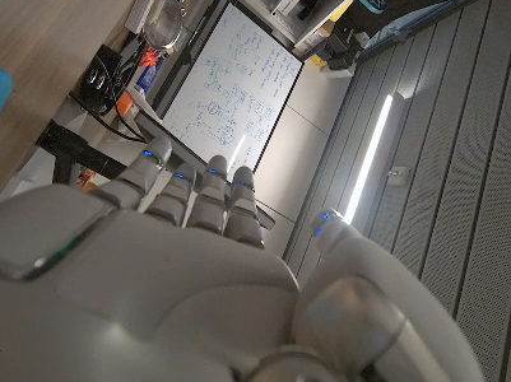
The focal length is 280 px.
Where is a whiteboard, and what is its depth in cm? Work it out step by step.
Position in the image: (230, 101)
Edge pixels: (191, 67), (277, 117)
Apparent size = √((277 - 191)² + (117 - 67)²) = 99 px
Real size ≈ 72.0 cm
Depth = focal length × real size / apparent size = 280 × 72.0 / 99 = 203.6 cm
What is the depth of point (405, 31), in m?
2.33
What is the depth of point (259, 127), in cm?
216.7
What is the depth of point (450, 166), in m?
1.55
